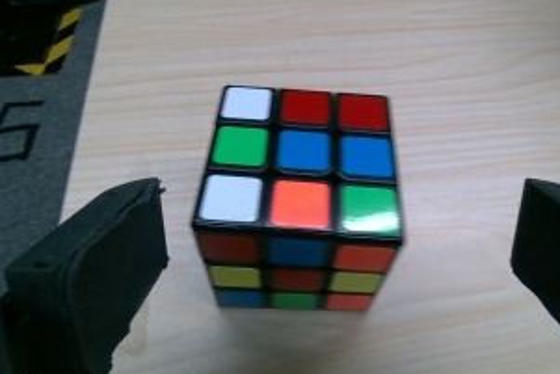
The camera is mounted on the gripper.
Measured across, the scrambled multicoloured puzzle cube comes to 2.2 inches.
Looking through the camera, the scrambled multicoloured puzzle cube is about 4.2 inches away.
